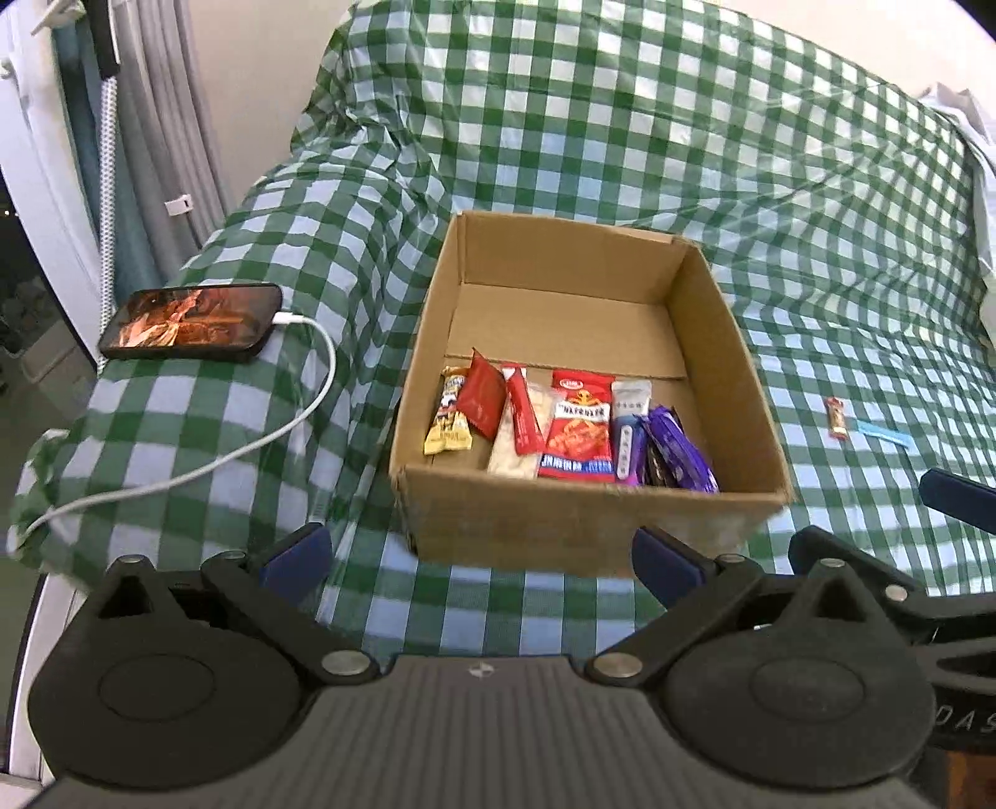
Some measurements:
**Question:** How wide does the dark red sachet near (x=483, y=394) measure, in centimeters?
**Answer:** Close to 4.2 cm.

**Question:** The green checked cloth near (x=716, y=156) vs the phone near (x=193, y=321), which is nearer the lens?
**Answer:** The nearer one is the phone.

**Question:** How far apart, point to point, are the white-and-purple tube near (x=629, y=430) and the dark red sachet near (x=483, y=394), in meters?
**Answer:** Around 0.134 m.

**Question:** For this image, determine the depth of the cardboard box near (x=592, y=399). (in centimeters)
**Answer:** That's 43.3 cm.

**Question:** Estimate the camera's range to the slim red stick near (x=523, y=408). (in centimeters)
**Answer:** 38.6 cm from the camera.

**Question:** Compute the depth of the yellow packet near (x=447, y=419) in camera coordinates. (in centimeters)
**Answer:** About 38.2 cm from the camera.

